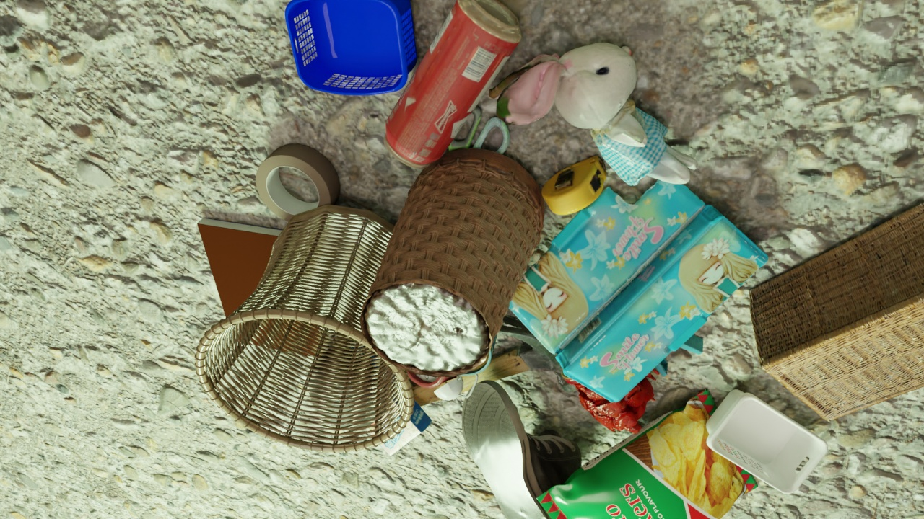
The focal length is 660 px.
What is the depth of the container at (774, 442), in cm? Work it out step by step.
Opposite edges: (715, 409), (811, 471)
True size ≈ 13.8 cm
Apparent size = √((811 - 715)² + (471 - 409)²) = 114 px
Distance from the camera = focal length × true size / apparent size = 660 × 13.8 / 114 = 79.9 cm
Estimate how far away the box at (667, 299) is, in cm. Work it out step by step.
Opposite edges: (560, 366), (717, 209)
True size ≈ 23.2 cm
Apparent size = √((717 - 560)² + (366 - 209)²) = 222 px
Distance from the camera = focal length × true size / apparent size = 660 × 23.2 / 222 = 69.0 cm
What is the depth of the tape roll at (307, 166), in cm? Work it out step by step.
Opposite edges: (257, 192), (333, 165)
True size ≈ 9.5 cm
Apparent size = √((333 - 257)² + (192 - 165)²) = 81 px
Distance from the camera = focal length × true size / apparent size = 660 × 9.5 / 81 = 77.4 cm
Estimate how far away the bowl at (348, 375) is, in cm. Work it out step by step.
Opposite edges: (362, 345), (362, 432)
True size ≈ 11.9 cm
Apparent size = 432 - 345 = 87 px
Distance from the camera = focal length × true size / apparent size = 660 × 11.9 / 87 = 90.3 cm
